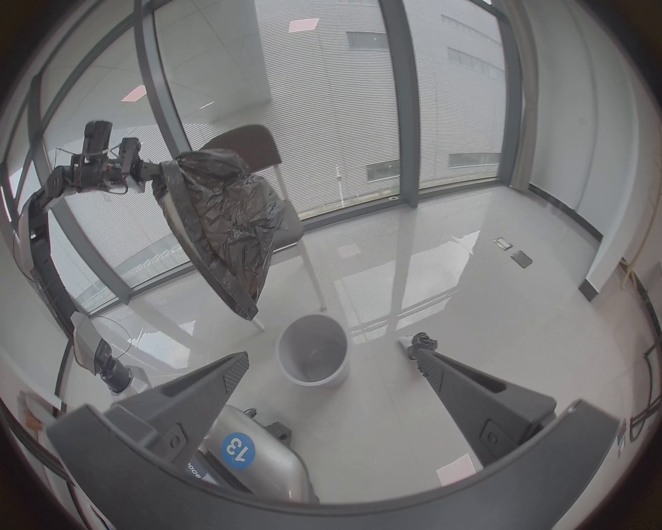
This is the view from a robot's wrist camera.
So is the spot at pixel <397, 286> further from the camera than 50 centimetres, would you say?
yes
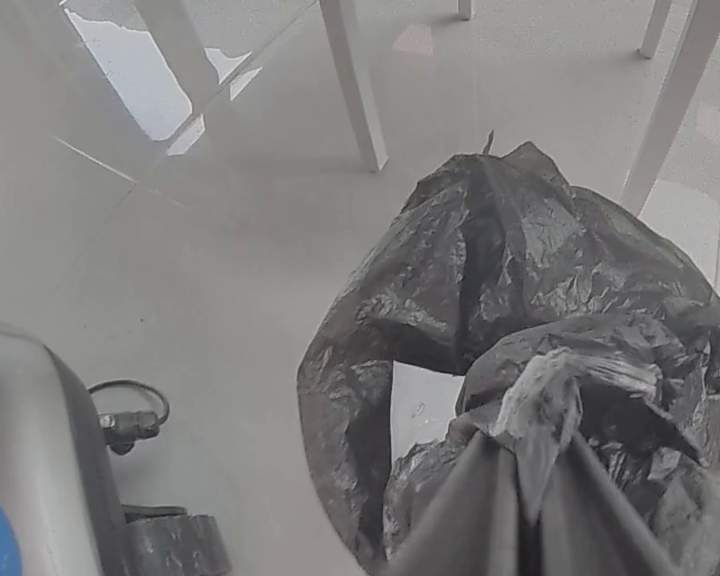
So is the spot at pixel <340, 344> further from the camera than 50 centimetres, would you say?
no
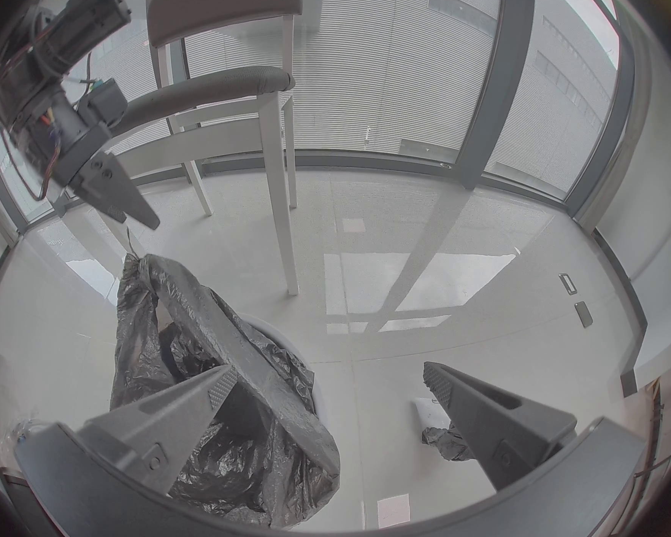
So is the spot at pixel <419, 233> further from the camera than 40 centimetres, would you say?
yes
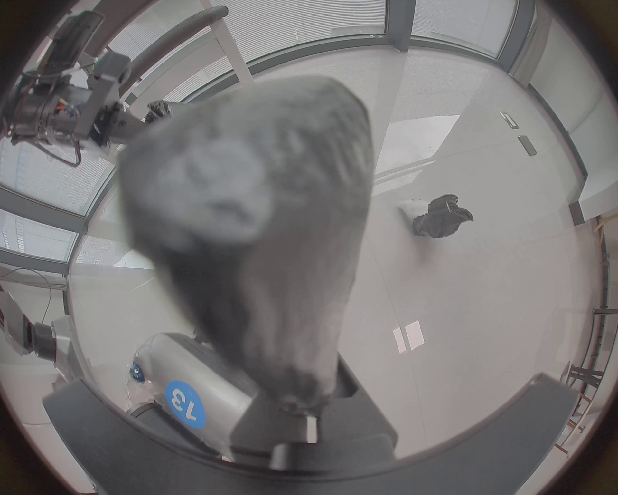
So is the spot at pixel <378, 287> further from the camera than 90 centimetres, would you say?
no
